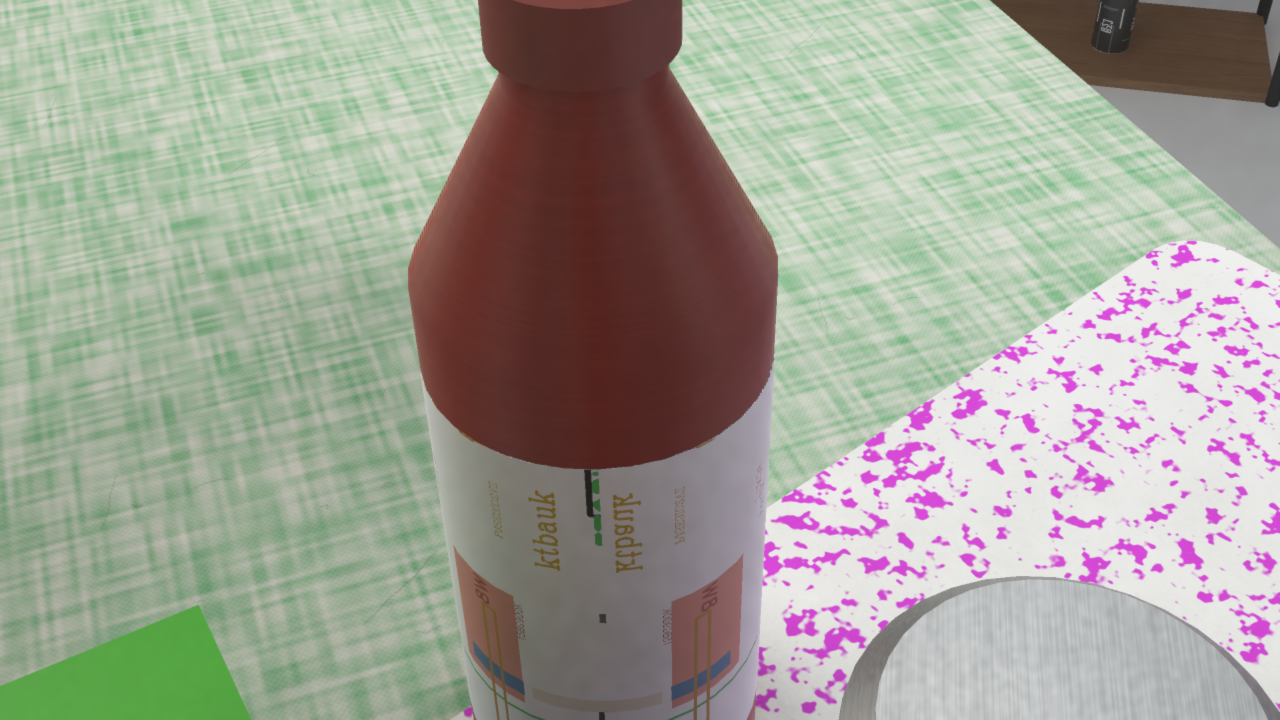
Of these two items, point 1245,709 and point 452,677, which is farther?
point 452,677

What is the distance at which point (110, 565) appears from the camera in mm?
372

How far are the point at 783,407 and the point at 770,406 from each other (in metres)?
0.145

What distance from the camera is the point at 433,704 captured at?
0.339 meters

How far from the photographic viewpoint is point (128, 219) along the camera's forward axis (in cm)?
48.2

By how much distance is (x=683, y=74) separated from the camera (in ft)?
1.783

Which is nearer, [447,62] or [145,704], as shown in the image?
[145,704]

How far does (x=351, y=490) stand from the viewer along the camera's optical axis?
1.279ft

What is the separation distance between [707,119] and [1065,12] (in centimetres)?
189.4

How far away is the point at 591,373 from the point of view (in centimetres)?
23.0

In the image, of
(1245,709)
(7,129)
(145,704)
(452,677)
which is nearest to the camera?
(1245,709)

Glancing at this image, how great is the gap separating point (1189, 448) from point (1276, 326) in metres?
0.062

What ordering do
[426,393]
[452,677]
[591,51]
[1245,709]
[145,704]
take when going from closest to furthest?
1. [1245,709]
2. [591,51]
3. [426,393]
4. [145,704]
5. [452,677]

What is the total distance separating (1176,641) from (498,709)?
0.154 m

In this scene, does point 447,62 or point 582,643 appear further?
point 447,62

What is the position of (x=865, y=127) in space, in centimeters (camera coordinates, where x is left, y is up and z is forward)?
(-7.7, 7.9, 51.5)

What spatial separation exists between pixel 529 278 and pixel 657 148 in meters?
0.027

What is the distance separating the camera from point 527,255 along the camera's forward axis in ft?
0.744

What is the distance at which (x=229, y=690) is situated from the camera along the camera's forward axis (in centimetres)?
29.3

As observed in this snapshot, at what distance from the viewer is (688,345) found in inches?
9.15

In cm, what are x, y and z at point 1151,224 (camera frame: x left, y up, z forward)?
(-15.9, 4.2, 47.0)

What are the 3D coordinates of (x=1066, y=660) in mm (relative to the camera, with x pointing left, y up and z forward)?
(-51, -36, 180)

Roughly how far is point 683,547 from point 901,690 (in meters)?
0.086
